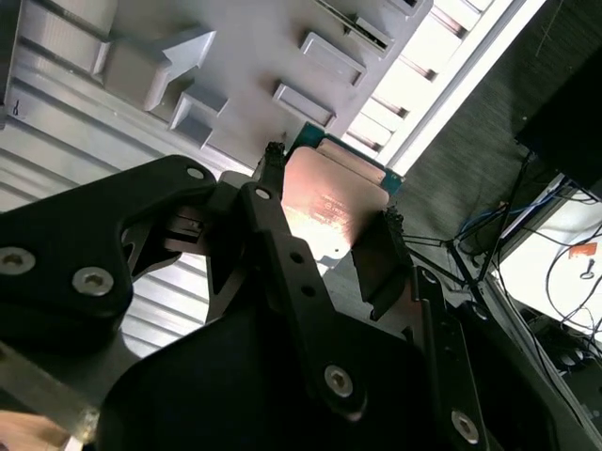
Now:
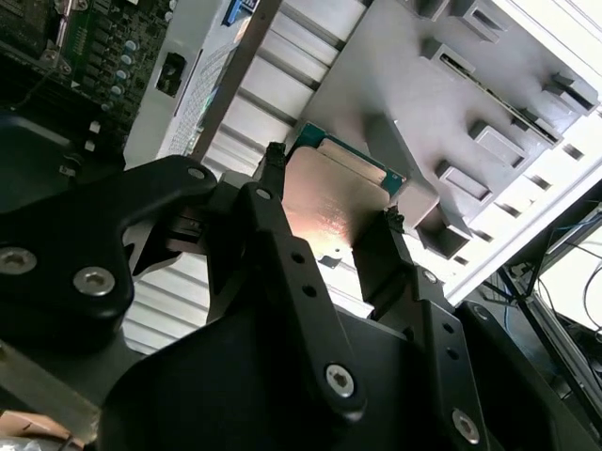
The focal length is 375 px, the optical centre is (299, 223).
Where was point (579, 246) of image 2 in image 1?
[538, 232]
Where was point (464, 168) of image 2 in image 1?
[303, 90]
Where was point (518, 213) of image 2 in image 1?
[381, 148]
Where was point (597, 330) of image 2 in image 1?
[562, 320]
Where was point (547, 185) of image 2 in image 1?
[405, 113]
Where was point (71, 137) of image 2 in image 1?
out of view
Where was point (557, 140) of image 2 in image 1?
[387, 46]
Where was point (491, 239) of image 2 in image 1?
hidden
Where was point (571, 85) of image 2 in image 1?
out of view
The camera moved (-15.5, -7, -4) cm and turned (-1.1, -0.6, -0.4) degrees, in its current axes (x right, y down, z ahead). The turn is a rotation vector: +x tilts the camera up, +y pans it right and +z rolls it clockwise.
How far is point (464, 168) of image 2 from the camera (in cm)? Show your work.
Match in image 1: (303, 90)
Lens distortion: small
With the camera's turn undone = (303, 90) rotated by (1.1, 0.6, 0.4) degrees = (308, 82)
Parallax in x = 308 - 464 = -156 px
Pixels from centre = 308 - 299 = 9 px
Depth = (focal length * move right - pixels from centre * move ahead) / parallax = (375 * (-15.5) - 9 * (-4)) / (-156) = (-5812.5 - (-36)) / (-156) = -5776.5 / (-156) = 37.0 cm
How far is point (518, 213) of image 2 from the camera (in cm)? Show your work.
Match in image 1: (381, 148)
Lens distortion: small
With the camera's turn undone = (381, 148) rotated by (1.1, 0.6, 0.4) degrees = (386, 141)
Parallax in x = 386 - 518 = -132 px
Pixels from centre = 386 - 299 = 87 px
Depth = (focal length * move right - pixels from centre * move ahead) / parallax = (375 * (-15.5) - 87 * (-4)) / (-132) = (-5812.5 - (-348)) / (-132) = -5464.5 / (-132) = 41.4 cm
